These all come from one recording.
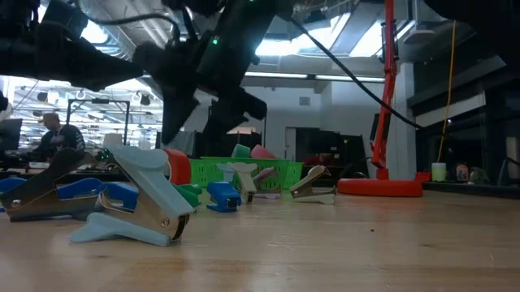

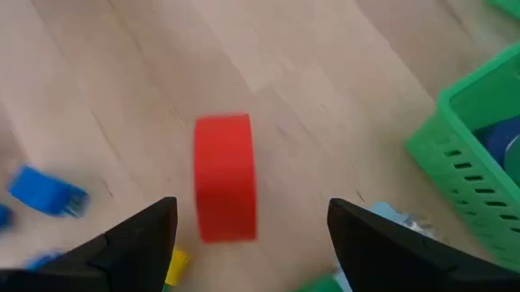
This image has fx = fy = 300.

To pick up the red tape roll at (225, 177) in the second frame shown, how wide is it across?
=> The physical width of the red tape roll at (225, 177) in the second frame shown comes out to 24 millimeters.
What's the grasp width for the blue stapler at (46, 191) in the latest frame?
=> From the image, the width of the blue stapler at (46, 191) in the latest frame is estimated at 19 millimeters.
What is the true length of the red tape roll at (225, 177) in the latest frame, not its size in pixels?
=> The estimate for the length of the red tape roll at (225, 177) in the latest frame is 56 millimeters.
